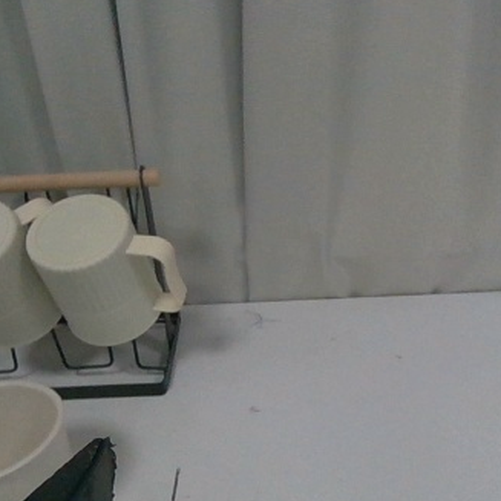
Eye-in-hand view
Planning a pinch grasp on the cup seen at (x=89, y=255): how wide is it? Measure in centimetres. No need to be exact.
9 cm.
